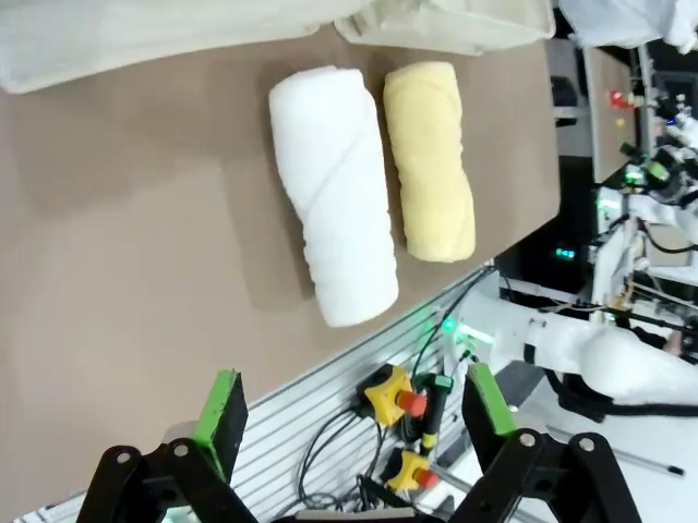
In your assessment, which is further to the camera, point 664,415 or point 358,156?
point 664,415

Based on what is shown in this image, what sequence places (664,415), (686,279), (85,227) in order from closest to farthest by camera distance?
(85,227)
(664,415)
(686,279)

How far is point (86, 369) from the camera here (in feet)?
0.818

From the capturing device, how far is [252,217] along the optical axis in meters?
0.328

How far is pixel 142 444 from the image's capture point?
28.5 cm

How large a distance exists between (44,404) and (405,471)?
26.56 inches

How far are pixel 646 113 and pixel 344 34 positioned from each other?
9.971 feet

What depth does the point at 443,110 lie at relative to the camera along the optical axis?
36.0 cm

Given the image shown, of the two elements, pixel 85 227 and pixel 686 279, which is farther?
pixel 686 279

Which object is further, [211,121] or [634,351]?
[634,351]

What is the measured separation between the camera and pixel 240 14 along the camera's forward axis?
209 millimetres

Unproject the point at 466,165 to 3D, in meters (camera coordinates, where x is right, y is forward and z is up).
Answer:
(0.164, 0.519, 0.142)

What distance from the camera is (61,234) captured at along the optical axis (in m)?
0.226

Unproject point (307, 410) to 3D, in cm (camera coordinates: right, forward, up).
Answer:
(-6.4, 59.1, -22.3)

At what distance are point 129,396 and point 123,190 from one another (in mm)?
162

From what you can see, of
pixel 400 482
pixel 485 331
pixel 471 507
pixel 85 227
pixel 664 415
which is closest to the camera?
pixel 471 507

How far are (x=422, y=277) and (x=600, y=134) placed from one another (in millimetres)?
1430

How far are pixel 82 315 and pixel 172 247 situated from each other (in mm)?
88

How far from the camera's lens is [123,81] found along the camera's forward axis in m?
0.235

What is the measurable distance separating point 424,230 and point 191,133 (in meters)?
0.249

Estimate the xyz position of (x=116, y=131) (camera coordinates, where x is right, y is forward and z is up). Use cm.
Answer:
(-16.7, 24.0, 9.8)

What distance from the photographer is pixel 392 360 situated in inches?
27.94

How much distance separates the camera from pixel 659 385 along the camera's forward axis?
48.4 cm
